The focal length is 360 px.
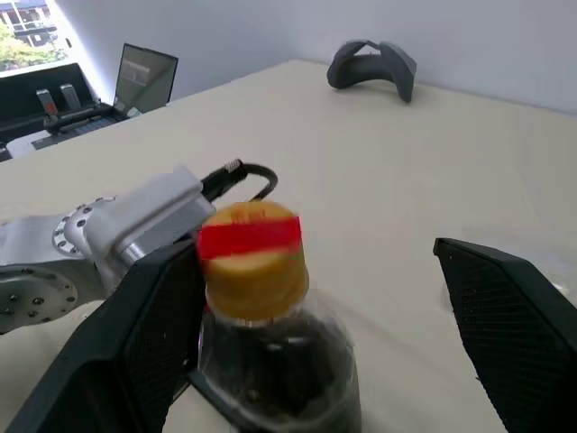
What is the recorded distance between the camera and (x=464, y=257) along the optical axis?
8.9cm

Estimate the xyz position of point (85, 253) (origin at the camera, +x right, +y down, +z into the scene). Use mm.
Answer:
(-108, 20, 189)

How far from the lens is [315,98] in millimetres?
648

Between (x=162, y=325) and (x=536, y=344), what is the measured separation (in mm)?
71

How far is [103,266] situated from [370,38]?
27.52 inches

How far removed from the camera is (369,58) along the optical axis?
0.619 meters

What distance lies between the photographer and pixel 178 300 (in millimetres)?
79

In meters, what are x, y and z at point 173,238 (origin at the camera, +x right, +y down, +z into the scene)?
(-0.041, 0.008, 0.131)

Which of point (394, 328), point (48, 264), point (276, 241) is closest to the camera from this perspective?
point (276, 241)

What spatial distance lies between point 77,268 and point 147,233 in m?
0.093

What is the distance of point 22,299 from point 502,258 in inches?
9.26

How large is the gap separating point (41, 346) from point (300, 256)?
0.298 metres

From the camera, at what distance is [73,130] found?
91.4cm

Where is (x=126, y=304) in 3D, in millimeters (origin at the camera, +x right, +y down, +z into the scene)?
(-29, 16, 65)

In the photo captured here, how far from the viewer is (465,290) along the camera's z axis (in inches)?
3.47

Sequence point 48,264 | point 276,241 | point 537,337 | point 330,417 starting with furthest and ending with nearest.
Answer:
point 48,264 → point 330,417 → point 276,241 → point 537,337

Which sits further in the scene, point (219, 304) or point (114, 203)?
point (114, 203)

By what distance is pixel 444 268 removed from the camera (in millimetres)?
99

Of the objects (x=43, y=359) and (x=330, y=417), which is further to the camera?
(x=43, y=359)

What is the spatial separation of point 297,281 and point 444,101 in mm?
606

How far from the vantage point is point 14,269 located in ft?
0.617

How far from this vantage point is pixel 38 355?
0.283 meters
